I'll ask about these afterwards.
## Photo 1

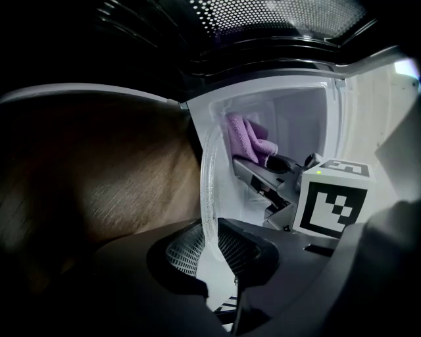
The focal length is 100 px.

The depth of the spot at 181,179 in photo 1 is 0.134 m.
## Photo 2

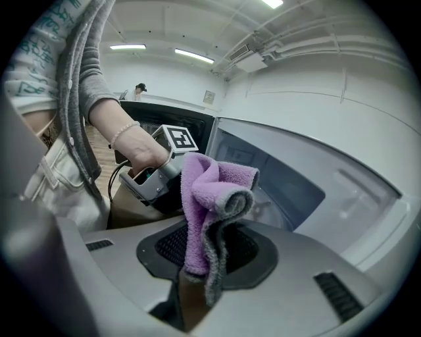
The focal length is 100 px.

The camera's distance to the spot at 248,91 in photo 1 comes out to 0.104 m.
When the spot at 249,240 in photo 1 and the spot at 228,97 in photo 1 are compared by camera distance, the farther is the spot at 228,97 in photo 1.
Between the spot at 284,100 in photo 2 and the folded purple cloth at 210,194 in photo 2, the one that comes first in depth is the folded purple cloth at 210,194 in photo 2.
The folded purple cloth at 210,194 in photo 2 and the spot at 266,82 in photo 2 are 3.333 m apart.
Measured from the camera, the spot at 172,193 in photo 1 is 0.114 m away.
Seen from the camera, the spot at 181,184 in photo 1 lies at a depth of 0.134 m.
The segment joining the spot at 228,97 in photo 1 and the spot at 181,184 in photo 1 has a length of 0.136 m.
